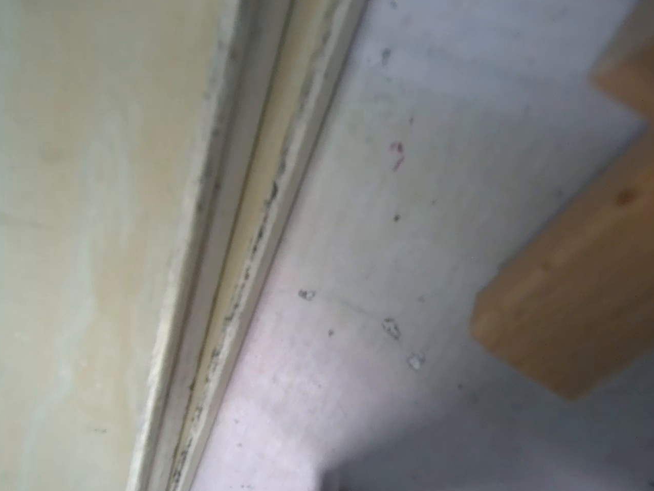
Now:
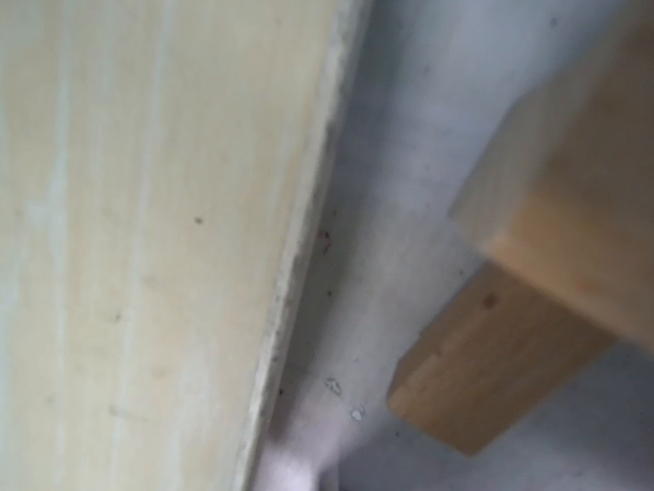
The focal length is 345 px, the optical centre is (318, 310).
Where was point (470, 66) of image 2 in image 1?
out of view
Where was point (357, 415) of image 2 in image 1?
[416, 363]
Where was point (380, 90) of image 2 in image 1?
out of view
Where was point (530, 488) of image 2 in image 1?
[614, 458]
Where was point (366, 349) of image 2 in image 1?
[433, 286]
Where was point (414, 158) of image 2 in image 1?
[516, 49]
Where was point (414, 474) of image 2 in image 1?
[475, 435]
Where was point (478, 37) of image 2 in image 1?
out of view
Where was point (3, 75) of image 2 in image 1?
out of view
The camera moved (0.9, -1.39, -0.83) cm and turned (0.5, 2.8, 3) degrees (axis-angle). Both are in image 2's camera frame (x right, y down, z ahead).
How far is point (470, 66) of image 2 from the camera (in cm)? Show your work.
In image 1: out of view, so can't triangulate
Depth ~ 6.1 cm
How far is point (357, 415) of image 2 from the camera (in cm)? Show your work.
In image 1: (416, 363)
Lens distortion: small, but non-square pixels can throw off triangulation
Depth ~ 8.8 cm
